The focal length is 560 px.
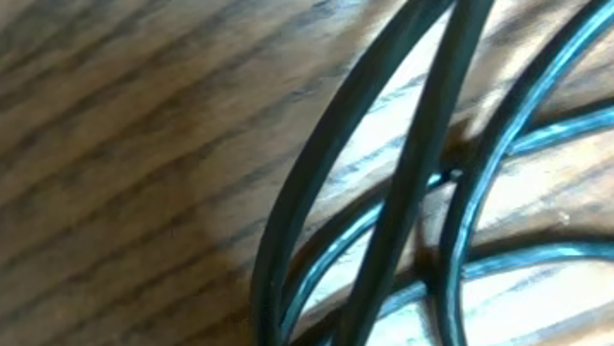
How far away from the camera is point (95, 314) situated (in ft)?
0.30

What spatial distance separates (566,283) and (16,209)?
0.10m

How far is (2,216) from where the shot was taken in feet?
0.28

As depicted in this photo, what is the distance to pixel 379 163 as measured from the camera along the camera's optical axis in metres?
0.09

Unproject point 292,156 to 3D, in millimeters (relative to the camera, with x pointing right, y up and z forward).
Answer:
(-2, 2, 91)

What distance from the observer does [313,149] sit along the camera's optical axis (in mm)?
91

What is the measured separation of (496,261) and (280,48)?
0.177ft

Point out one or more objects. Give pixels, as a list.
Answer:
- cables (470, 238)

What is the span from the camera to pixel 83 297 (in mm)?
90

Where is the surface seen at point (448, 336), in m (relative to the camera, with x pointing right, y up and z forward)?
(0.026, -0.030, 0.100)

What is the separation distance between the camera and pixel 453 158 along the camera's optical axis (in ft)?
0.31

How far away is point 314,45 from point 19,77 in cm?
4.4

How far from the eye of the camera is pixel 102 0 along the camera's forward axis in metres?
0.08

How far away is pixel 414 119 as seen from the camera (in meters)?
0.09

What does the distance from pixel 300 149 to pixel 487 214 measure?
0.04 m
